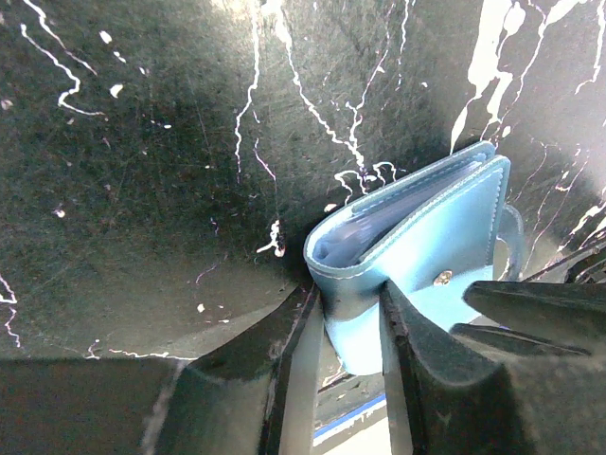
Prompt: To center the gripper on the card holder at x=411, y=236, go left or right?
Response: Right.

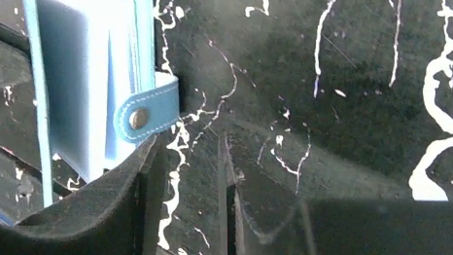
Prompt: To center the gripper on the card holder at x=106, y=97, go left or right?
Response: Left.

